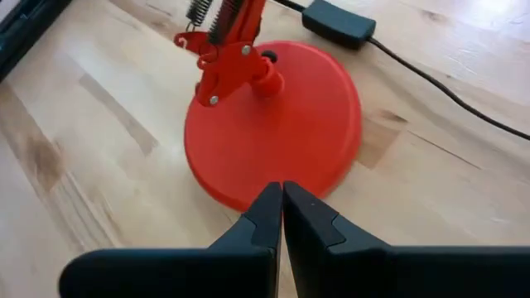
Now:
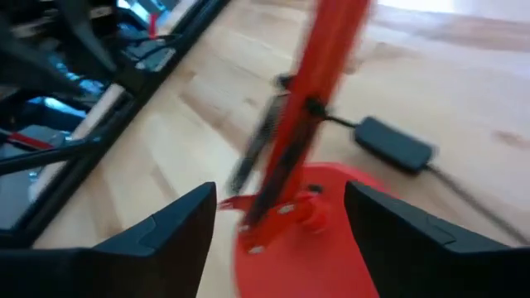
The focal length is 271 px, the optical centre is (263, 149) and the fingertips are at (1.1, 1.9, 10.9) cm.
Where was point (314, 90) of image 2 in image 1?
out of view
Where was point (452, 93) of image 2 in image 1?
out of view
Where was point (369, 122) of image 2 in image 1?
[317, 2]
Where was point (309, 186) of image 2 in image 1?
[263, 53]
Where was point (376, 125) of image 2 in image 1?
[323, 3]
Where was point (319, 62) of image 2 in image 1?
out of view
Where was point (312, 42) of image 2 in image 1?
out of view
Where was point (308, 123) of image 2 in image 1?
out of view
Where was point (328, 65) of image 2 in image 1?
out of view
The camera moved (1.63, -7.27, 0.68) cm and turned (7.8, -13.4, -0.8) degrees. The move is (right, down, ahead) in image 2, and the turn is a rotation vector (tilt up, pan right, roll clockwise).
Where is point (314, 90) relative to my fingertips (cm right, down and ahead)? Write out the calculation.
Match in image 1: out of view, so can't triangulate
Estimated depth ≈ 11.3 cm
Right of the camera = (x - centre x) * depth / focal length = (314 - 263) * 11.3 / 271 = 2.1 cm
Down from the camera = (y - centre y) * depth / focal length = (90 - 149) * 11.3 / 271 = -2.5 cm
Offset = (right, down, depth) - fingertips = (2.1, -2.5, 11.3) - (1.1, 1.9, 10.9) = (1.0, -4.4, 0.4) cm
Is that point where the fingertips would close? no
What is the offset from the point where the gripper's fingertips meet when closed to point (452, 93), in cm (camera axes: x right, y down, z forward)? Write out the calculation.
Match in image 1: out of view, so can't triangulate
Estimated depth ≈ 22.0 cm
Right of the camera ≈ 15.5 cm
Down from the camera ≈ -4.6 cm
Offset = (right, down, depth) - fingertips = (15.5, -4.6, 22.0) - (1.1, 1.9, 10.9) = (14.4, -6.5, 11.1) cm
Is that point where the fingertips would close? no
